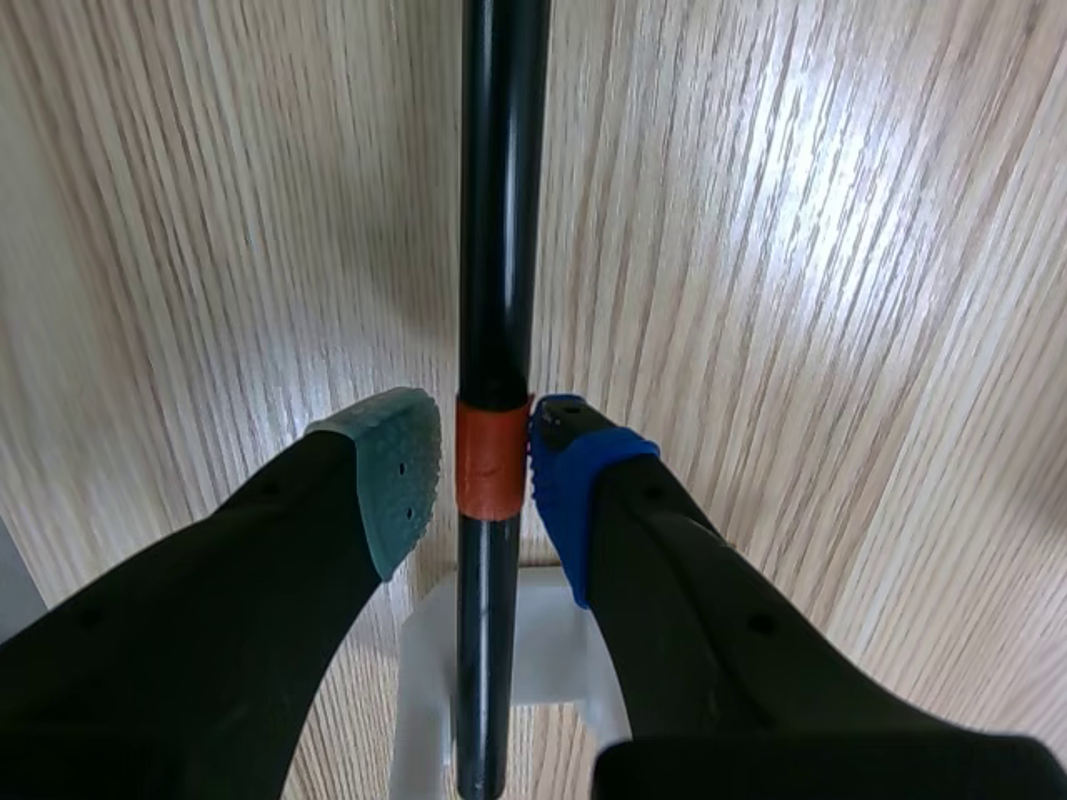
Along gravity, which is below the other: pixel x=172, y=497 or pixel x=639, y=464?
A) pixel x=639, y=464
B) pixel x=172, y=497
B
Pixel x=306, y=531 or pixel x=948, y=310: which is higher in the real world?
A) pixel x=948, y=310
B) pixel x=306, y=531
B
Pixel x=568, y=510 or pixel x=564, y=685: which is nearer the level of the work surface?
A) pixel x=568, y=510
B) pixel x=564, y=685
B
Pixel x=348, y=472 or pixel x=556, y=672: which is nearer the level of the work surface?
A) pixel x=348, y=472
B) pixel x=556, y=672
B
